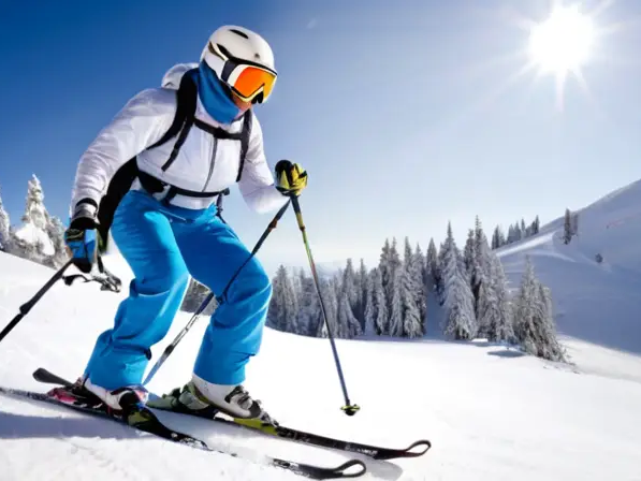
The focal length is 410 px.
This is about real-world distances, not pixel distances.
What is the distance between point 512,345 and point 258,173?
4439cm

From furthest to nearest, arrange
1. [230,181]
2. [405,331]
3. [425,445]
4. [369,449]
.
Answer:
[405,331]
[230,181]
[425,445]
[369,449]

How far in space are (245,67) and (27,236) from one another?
1095 inches

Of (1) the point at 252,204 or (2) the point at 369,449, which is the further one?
(1) the point at 252,204

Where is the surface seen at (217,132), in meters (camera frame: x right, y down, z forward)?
(-0.78, -0.81, 3.02)

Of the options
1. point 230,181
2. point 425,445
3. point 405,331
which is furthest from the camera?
point 405,331

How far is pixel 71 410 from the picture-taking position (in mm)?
2377

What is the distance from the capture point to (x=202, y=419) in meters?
2.73

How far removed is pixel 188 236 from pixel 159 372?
1.80 m

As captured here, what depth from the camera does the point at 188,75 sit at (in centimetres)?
296

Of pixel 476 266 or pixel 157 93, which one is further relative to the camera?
pixel 476 266

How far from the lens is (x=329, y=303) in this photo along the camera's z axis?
55.3 meters

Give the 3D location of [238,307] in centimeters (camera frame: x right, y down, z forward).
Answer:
(-58, 48, 287)

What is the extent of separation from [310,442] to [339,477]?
45 cm

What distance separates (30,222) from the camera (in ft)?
88.3

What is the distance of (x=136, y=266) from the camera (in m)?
2.72

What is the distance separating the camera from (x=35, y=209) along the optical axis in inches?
1105

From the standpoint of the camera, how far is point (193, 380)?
2.90 meters

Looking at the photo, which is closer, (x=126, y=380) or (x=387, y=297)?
(x=126, y=380)

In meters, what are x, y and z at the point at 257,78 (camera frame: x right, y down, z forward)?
(-0.47, -1.20, 2.99)

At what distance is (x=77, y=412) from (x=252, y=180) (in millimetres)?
2322

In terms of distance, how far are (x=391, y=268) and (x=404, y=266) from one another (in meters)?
5.17

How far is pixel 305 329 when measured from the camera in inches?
2292
